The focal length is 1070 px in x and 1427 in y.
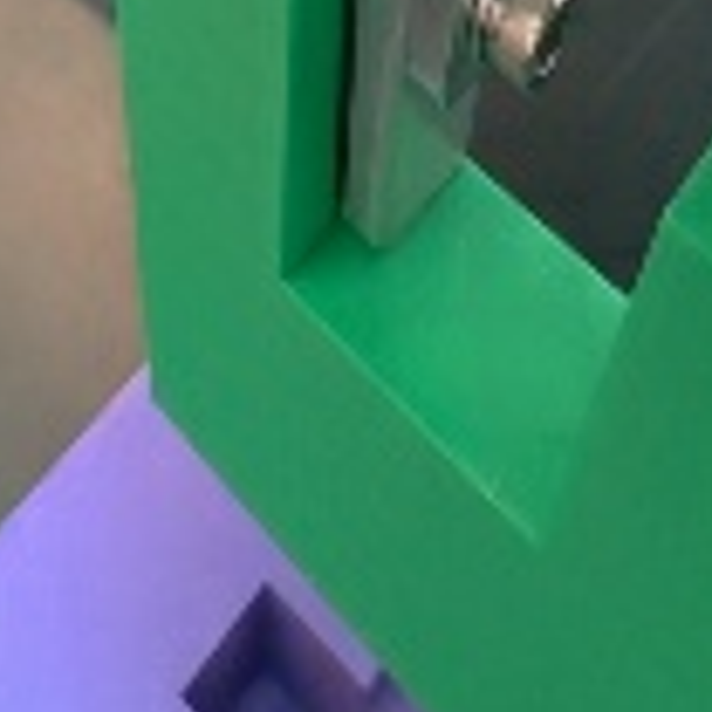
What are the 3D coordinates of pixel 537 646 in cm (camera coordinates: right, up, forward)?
(2.4, -2.9, 14.6)

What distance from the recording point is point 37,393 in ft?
1.224

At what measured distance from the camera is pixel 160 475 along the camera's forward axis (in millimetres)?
305

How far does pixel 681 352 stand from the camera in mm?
102

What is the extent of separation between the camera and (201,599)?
290 millimetres

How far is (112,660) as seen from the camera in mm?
279

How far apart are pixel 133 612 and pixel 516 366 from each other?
17.4cm

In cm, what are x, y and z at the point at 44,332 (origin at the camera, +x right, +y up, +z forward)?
(-11.5, 0.7, 38.4)

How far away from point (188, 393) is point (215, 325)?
0.076 feet

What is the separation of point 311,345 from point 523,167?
11.91 inches

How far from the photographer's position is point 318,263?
0.145 m

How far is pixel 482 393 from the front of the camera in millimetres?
139

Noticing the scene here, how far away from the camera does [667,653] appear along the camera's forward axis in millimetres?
127

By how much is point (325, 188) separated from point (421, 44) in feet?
0.079

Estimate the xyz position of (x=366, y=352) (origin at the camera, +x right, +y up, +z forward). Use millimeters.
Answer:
(1, 0, 140)

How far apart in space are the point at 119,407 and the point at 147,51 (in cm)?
18.6

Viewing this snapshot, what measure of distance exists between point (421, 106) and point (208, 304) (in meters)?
0.044

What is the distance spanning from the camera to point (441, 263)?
0.146 metres
